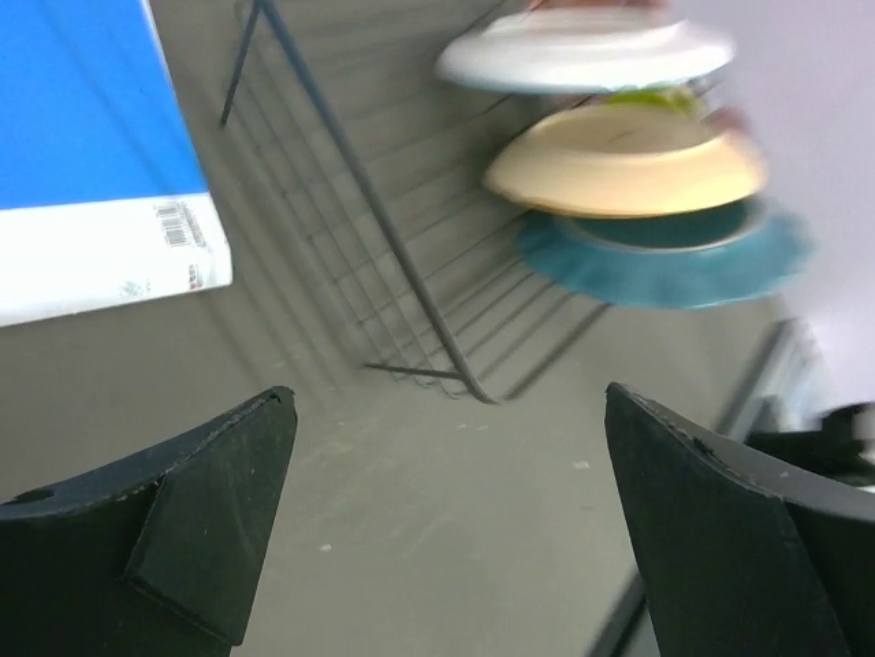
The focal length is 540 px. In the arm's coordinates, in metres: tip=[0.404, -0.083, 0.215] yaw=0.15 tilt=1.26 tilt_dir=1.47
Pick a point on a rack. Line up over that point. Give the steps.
Rack: pixel (375, 151)
Where the gripper would land: (245, 446)
Gap right in the picture ~ 0.067 m
Gap up in the picture ~ 0.214 m
Picture right, in the arm's axes = (cos(yaw), sin(yaw)) = (cos(0.15), sin(0.15)) = (0.989, 0.149)
Picture up, in the arm's axes = (-sin(yaw), cos(yaw)) = (-0.149, 0.989)
Move = gap right * picture right + gap up * picture up = 0.067 * (0.989, 0.149) + 0.214 * (-0.149, 0.989) = (0.034, 0.222) m
Target = tip + move = (0.404, -0.083) + (0.034, 0.222) = (0.438, 0.139) m
Distance to move = sqrt(0.034**2 + 0.222**2) = 0.225 m
Lined up already (within 0.02 m)? 0.225 >= 0.02, so no
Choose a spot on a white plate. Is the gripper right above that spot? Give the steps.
White plate: pixel (591, 48)
Where the gripper would land: (245, 446)
Gap right in the picture ~ 0.143 m
Gap up in the picture ~ 0.241 m
Picture right, in the arm's axes = (cos(yaw), sin(yaw)) = (cos(0.15), sin(0.15)) = (0.989, 0.149)
Picture up, in the arm's axes = (-sin(yaw), cos(yaw)) = (-0.149, 0.989)
Move = gap right * picture right + gap up * picture up = 0.143 * (0.989, 0.149) + 0.241 * (-0.149, 0.989) = (0.106, 0.260) m
Target = tip + move = (0.404, -0.083) + (0.106, 0.260) = (0.510, 0.177) m
Distance to move = sqrt(0.106**2 + 0.260**2) = 0.281 m
Lined up (within 0.02 m)? 0.281 >= 0.02, so no
